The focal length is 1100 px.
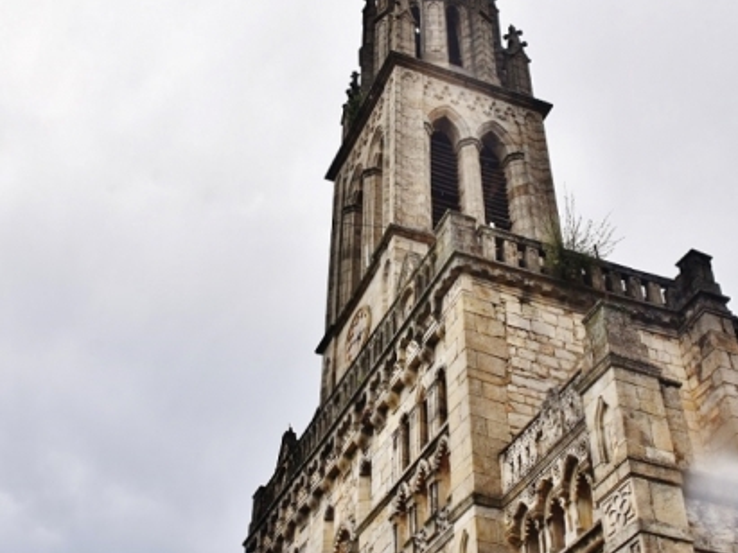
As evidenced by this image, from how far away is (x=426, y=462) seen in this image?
60.7ft

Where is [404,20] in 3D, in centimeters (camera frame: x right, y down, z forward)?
(109, -772, 3270)

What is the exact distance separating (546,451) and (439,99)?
54.6 feet

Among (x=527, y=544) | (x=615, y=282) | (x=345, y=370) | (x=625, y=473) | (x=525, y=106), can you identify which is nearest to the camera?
(x=625, y=473)

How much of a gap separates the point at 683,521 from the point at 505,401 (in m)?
5.15

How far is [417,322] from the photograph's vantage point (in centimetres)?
2027

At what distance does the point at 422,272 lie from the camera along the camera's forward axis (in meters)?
20.7

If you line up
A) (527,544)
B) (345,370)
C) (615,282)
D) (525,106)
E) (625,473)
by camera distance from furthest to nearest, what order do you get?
(525,106) → (345,370) → (615,282) → (527,544) → (625,473)

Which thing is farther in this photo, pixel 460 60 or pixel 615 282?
pixel 460 60

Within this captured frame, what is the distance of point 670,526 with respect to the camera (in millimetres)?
12556

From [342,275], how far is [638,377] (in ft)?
54.1

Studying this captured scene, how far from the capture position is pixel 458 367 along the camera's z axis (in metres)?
18.0

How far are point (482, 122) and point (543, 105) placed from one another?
2.55 m

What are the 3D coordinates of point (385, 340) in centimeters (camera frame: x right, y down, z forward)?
(33, 126, 2193)

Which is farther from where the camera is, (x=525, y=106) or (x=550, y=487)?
(x=525, y=106)

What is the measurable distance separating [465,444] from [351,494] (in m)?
5.71

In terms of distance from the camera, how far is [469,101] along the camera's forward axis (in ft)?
101

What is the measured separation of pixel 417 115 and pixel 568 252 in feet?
33.9

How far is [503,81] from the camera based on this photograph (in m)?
33.2

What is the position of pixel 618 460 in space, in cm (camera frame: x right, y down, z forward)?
(298, 219, 1313)

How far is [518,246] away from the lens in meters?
19.9

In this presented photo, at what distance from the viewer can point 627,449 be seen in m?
13.0

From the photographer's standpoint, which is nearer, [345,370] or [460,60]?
[345,370]
